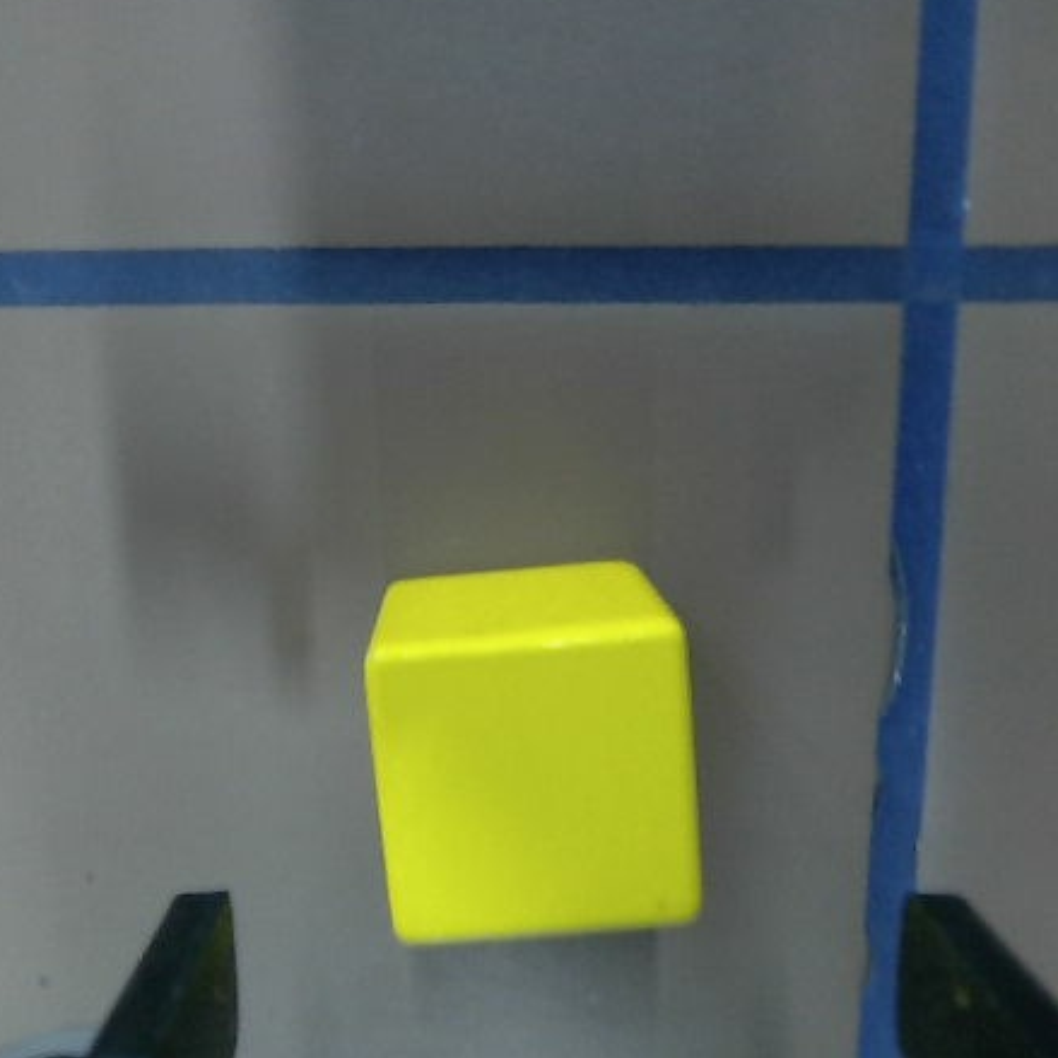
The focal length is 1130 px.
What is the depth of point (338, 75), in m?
0.20
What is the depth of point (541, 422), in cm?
21.5
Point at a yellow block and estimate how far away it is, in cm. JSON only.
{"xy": [529, 692], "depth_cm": 17.2}
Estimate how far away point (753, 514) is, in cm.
21.8
